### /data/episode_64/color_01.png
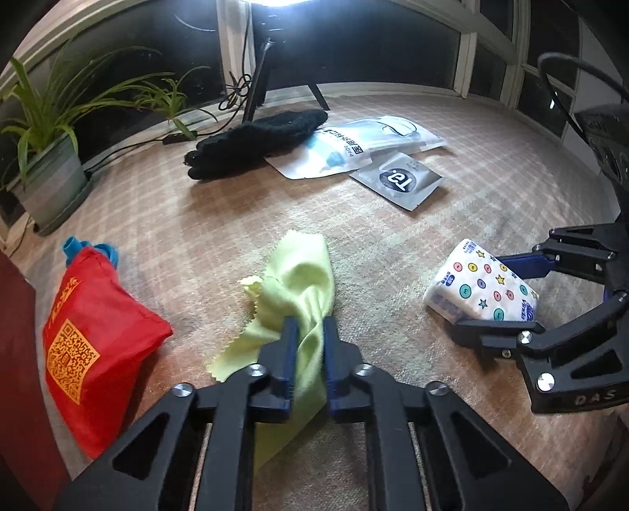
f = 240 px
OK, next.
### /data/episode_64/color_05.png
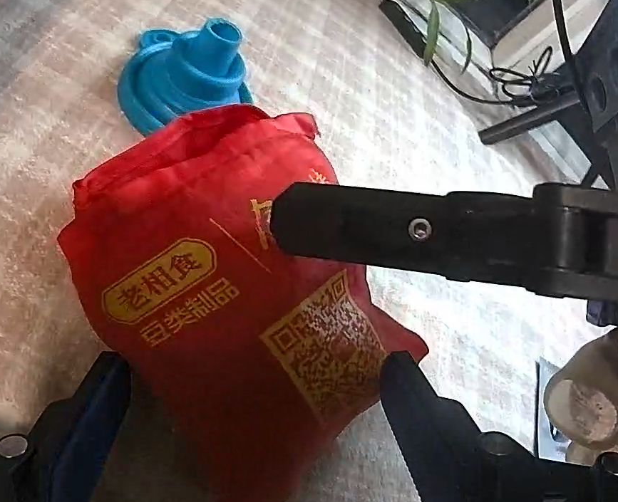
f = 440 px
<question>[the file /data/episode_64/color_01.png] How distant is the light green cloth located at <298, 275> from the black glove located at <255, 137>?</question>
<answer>12.8 cm</answer>
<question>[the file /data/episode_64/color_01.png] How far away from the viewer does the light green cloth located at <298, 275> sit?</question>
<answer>14.6 cm</answer>
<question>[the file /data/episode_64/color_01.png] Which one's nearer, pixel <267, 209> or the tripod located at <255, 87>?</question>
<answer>pixel <267, 209></answer>
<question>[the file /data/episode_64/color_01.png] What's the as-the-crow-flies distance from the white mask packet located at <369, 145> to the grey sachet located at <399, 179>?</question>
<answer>5.7 cm</answer>
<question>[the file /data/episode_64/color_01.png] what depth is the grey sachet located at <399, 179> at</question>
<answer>21.6 cm</answer>
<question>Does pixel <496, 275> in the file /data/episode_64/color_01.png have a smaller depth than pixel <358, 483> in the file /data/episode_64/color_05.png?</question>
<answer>yes</answer>
